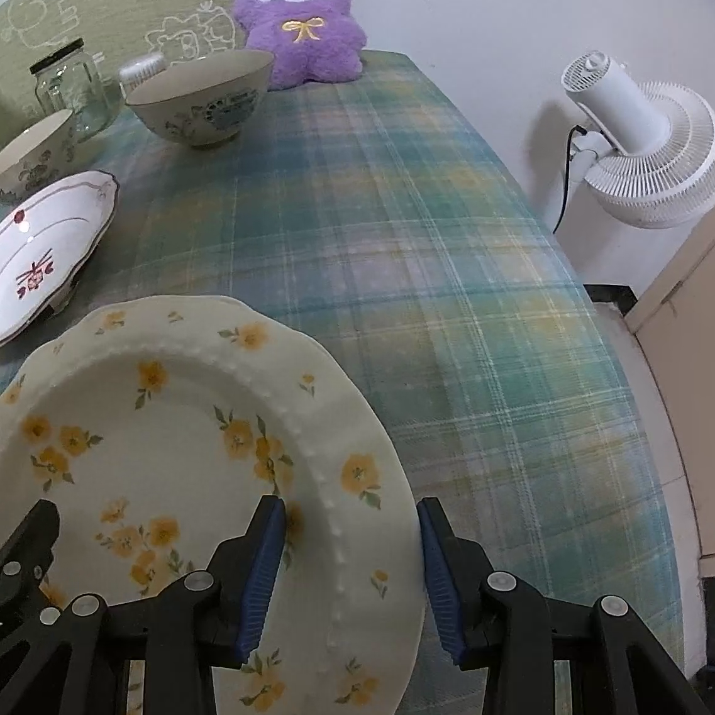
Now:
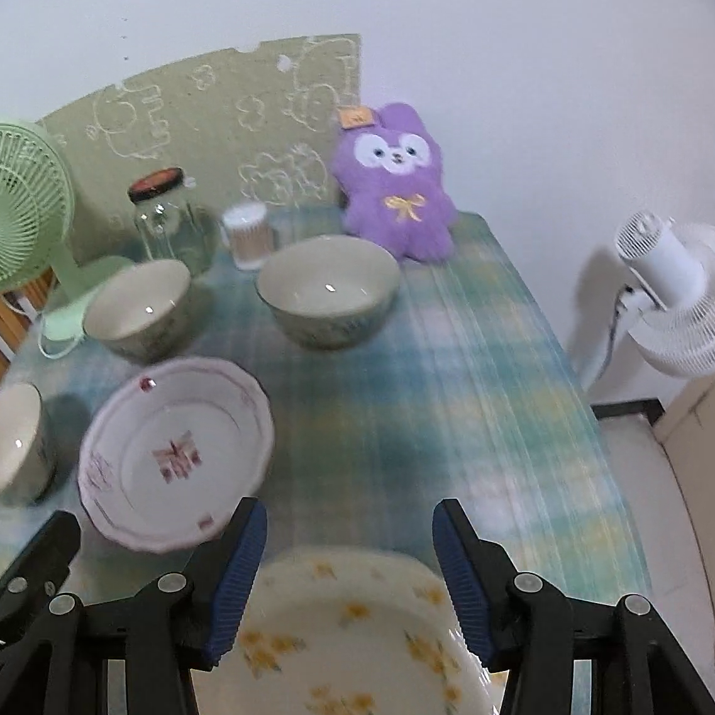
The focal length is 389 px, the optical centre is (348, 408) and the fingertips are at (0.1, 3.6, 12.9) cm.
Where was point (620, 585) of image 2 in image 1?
[585, 383]
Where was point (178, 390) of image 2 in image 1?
[48, 215]
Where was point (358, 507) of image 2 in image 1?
[198, 275]
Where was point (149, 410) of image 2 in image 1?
[21, 242]
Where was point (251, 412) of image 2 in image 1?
[100, 204]
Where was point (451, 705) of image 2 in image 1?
[290, 544]
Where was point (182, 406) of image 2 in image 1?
[49, 229]
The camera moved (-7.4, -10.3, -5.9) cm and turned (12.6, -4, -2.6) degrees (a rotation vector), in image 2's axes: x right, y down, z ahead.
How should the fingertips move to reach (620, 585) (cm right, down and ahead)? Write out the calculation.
Same point in image 1: (585, 383)
Lens distortion: too large to triangulate
Depth ≈ 21.9 cm
Right of the camera ≈ 20.8 cm
Down from the camera ≈ 13.5 cm
Offset = (right, down, depth) - fingertips = (20.8, 13.5, 21.9) - (0.1, 3.6, 12.9) = (20.7, 9.9, 9.0) cm
Between the fingers? no
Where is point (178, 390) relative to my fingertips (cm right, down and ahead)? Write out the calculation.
Same point in image 1: (48, 215)
Lens distortion: too large to triangulate
Depth ≈ 32.6 cm
Right of the camera ≈ -15.3 cm
Down from the camera ≈ -1.7 cm
Offset = (right, down, depth) - fingertips = (-15.3, -1.7, 32.6) - (0.1, 3.6, 12.9) = (-15.4, -5.3, 19.7) cm
Between the fingers? no
